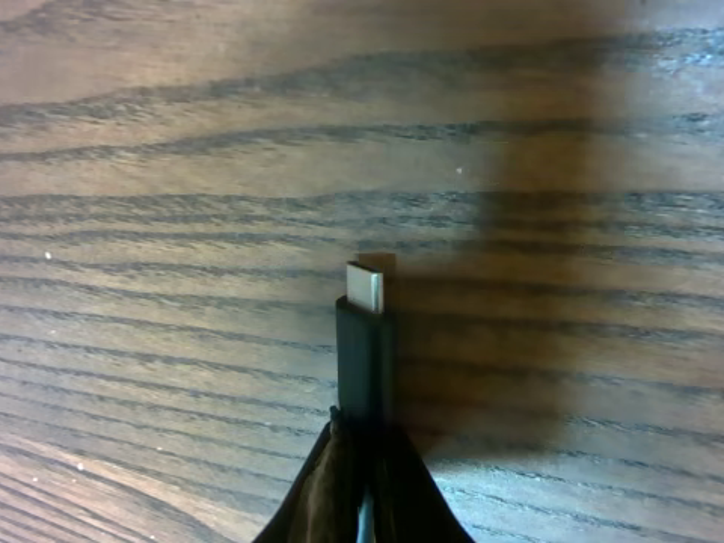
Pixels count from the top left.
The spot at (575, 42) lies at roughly 65 mm from the camera.
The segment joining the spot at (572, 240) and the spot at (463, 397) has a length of 34 mm.
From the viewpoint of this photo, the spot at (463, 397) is 88 mm away.
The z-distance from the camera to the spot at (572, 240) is 74 mm.
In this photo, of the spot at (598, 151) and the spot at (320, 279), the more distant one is the spot at (320, 279).
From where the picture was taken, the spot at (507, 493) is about 92 mm away.
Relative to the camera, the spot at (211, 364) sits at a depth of 104 mm.
